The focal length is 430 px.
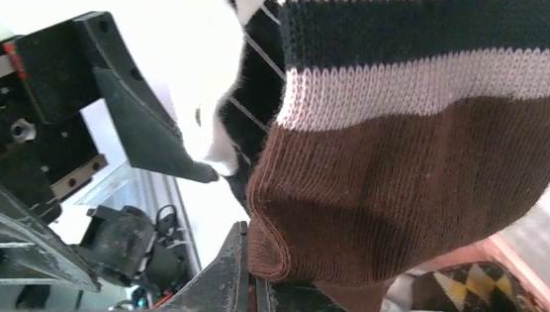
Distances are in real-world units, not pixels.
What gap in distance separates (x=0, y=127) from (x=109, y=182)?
61.1 centimetres

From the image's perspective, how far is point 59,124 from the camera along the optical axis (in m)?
0.26

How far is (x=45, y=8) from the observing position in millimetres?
616

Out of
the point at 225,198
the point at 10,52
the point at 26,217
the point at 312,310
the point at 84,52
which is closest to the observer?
the point at 312,310

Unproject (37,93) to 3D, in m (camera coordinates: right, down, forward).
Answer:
(-0.134, -0.035, 0.235)

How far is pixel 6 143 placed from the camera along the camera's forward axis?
0.23 m

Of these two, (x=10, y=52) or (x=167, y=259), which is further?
(x=167, y=259)

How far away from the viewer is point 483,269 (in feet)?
1.14

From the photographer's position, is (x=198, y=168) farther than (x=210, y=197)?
No

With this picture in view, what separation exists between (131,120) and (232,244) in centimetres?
17.4

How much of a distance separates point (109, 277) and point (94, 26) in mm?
322

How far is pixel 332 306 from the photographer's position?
75 millimetres

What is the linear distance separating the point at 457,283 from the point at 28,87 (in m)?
0.34

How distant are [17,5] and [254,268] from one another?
2.195 feet

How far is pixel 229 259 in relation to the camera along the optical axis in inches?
4.13

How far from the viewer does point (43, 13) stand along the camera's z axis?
61.9 cm

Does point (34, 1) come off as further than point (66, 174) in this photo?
Yes

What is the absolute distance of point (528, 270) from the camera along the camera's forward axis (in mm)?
302

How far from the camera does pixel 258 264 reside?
99 millimetres

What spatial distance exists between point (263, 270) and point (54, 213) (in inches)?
7.87

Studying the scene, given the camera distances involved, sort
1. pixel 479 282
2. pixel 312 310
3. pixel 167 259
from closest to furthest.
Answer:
pixel 312 310
pixel 479 282
pixel 167 259

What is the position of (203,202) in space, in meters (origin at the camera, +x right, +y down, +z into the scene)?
(-0.110, 0.072, 0.647)

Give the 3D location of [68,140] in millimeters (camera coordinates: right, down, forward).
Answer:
(-130, -10, 263)
